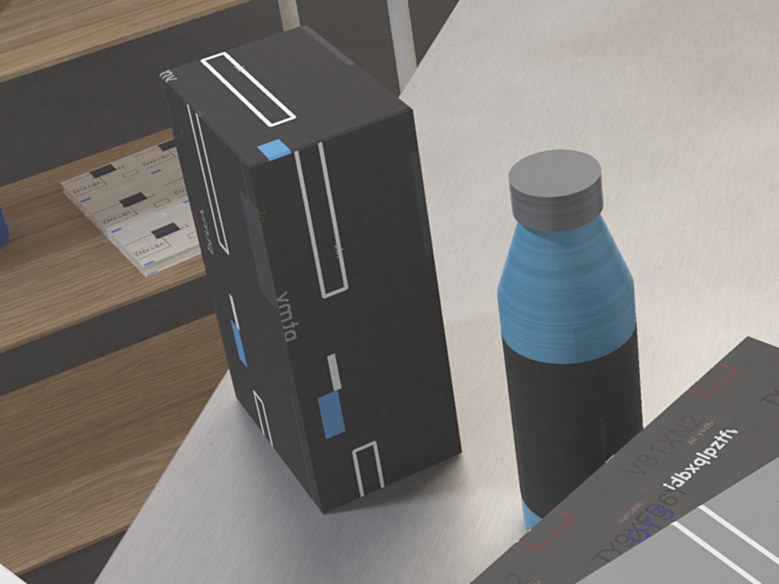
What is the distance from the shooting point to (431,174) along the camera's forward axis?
82.9 cm

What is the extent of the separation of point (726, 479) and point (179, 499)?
25.6 centimetres

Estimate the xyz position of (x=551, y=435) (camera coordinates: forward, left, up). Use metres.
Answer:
(0.557, -0.056, -0.049)

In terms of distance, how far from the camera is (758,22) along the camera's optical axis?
36.28 inches

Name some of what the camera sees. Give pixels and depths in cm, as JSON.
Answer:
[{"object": "bottle", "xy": [565, 330], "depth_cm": 53.0}]

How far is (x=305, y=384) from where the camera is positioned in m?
0.591

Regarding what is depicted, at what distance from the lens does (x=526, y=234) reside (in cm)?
52.7

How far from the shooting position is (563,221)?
0.516 metres

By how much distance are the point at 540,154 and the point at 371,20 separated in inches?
85.12

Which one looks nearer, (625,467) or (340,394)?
(625,467)

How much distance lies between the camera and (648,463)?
1.560 feet

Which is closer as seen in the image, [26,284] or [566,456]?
[566,456]

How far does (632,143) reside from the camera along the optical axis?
82.7 centimetres

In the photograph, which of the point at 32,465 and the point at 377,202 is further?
the point at 32,465

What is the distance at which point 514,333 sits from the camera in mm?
542

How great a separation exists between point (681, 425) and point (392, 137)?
146 millimetres

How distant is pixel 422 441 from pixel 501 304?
0.105 m

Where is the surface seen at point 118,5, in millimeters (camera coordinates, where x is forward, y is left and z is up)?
(1498, 250, 265)
